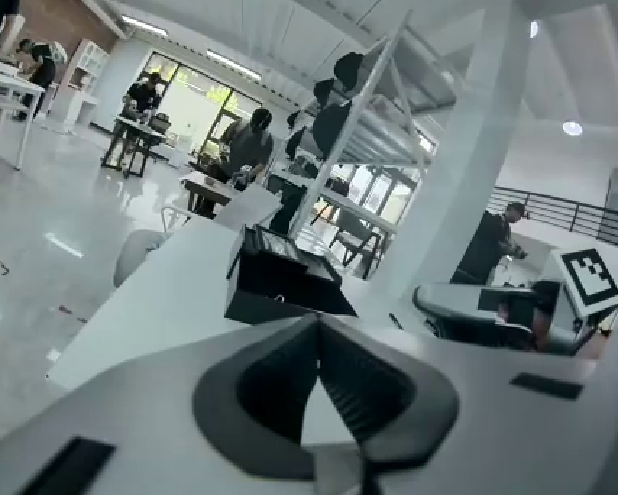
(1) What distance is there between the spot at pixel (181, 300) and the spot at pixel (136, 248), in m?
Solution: Close to 0.783 m.
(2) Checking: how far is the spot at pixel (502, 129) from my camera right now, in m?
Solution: 0.701 m from the camera.
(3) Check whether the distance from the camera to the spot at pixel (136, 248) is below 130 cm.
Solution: yes
